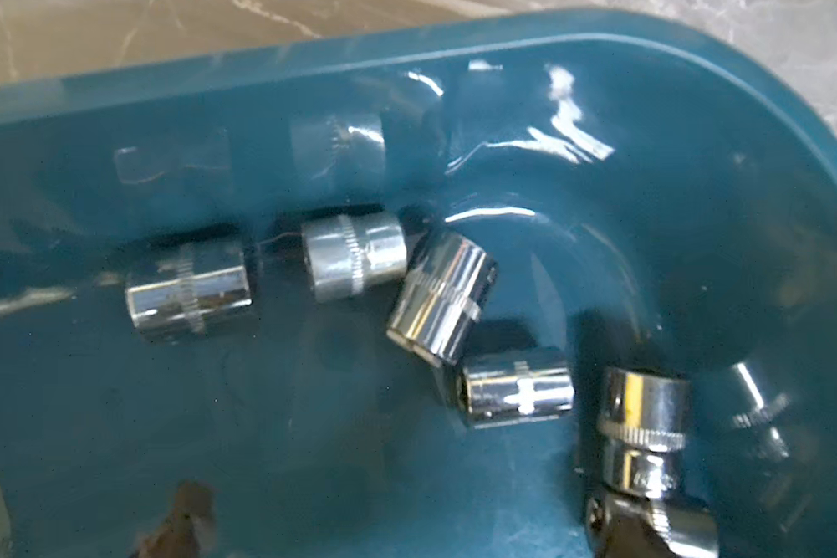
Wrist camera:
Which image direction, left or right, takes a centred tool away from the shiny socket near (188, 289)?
Right
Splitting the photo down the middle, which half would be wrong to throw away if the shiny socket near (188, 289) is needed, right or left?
Left
